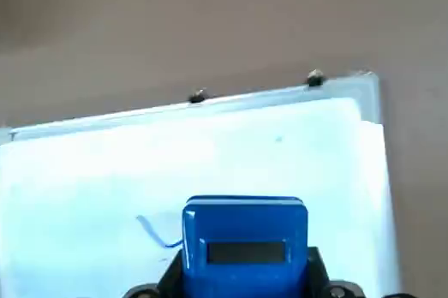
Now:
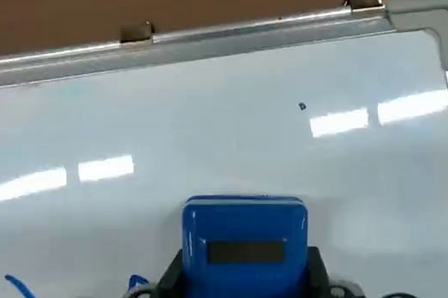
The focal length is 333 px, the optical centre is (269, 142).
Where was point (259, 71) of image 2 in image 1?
[256, 119]
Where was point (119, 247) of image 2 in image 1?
hidden
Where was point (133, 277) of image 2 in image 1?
hidden
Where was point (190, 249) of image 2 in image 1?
moved
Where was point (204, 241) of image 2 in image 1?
moved
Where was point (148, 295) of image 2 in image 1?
on the gripper
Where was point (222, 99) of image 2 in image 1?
[236, 134]
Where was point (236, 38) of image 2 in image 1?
[244, 101]
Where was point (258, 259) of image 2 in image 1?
moved
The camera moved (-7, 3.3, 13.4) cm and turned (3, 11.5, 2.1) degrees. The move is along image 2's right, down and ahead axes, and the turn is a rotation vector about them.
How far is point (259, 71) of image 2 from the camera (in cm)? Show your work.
Same point in image 1: (256, 119)
Lens distortion: small
Corrected for the turn = (256, 119) rotated by (-3, -11.5, -2.1) degrees = (187, 138)
Parallax in x = 187 - 259 = -72 px
Pixels from centre = 187 - 269 = -82 px
Depth = (focal length × move right - pixels from centre × move ahead) / parallax = (333 × (-7) - (-82) × 13.4) / (-72) = (-2331 - (-1098.8)) / (-72) = -1232.2 / (-72) = 17.1 cm
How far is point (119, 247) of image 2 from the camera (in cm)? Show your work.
Same point in image 1: hidden, so can't triangulate
Depth by eye ≈ 16.5 cm
